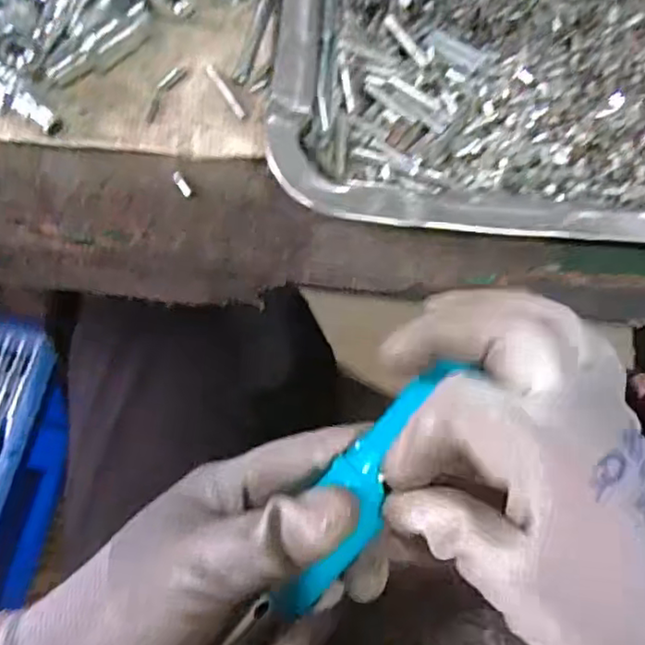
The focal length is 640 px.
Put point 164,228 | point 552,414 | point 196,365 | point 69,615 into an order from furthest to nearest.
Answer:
point 196,365 > point 164,228 > point 69,615 > point 552,414

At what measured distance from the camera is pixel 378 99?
0.913 feet

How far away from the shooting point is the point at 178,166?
281mm

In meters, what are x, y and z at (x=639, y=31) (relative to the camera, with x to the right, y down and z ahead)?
(0.151, -0.138, 0.302)

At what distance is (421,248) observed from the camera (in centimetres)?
27.5

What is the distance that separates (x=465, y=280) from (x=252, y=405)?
150 mm

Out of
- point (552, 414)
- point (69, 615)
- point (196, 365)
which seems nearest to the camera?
point (552, 414)

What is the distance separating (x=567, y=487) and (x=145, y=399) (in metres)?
0.237

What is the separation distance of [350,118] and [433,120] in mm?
37

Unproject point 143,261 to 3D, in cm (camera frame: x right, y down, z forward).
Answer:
(-7.9, -2.7, 28.1)

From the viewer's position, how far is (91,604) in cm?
22.4

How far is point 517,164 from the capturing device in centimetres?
27.6

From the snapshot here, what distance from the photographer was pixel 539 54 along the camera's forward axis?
0.294m

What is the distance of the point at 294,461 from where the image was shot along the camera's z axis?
25.8 cm

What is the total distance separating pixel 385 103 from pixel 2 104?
16.3 centimetres

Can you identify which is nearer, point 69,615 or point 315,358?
point 69,615

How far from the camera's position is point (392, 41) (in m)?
0.287

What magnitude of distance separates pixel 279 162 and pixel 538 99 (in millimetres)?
125

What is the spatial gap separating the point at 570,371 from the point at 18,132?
0.798ft

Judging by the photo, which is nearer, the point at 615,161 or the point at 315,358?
the point at 615,161

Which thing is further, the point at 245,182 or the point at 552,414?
the point at 245,182

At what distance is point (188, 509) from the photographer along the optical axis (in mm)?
243

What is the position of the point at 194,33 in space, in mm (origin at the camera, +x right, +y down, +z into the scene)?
(-60, -134, 296)
